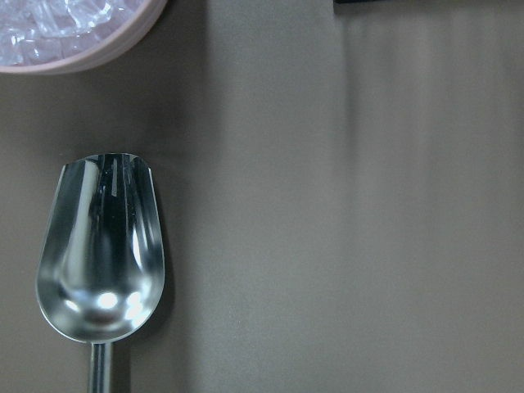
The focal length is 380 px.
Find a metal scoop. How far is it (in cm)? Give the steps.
Position in the image: (101, 270)
Edges: (40, 258), (163, 285)
Size in pixels = √((163 - 40)² + (285 - 258)²) = 126 px
Real size ≈ 9.5 cm
Distance from the camera = focal length × real size / size in pixels = 380 × 9.5 / 126 = 28.7 cm
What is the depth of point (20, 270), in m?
0.33
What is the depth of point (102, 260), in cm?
30.0
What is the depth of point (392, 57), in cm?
32.5
